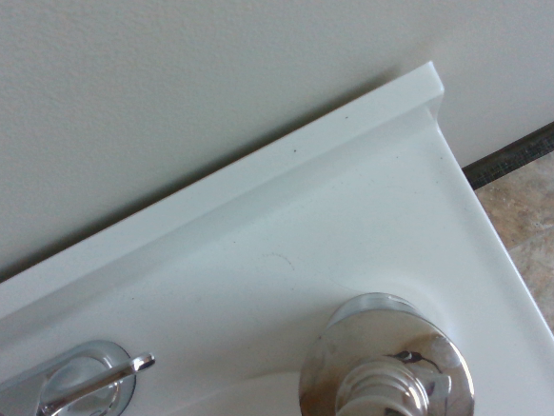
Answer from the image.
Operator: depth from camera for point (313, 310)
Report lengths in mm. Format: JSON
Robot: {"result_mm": 355}
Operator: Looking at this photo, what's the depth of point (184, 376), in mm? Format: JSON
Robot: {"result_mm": 363}
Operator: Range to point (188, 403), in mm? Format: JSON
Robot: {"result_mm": 368}
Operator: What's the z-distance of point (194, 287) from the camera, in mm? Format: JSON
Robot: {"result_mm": 356}
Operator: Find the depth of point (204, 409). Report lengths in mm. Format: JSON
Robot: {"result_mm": 369}
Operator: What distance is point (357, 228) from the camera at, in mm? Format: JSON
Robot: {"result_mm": 349}
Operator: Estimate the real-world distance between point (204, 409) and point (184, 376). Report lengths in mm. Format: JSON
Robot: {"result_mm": 26}
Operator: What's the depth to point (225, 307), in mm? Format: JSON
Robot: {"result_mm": 356}
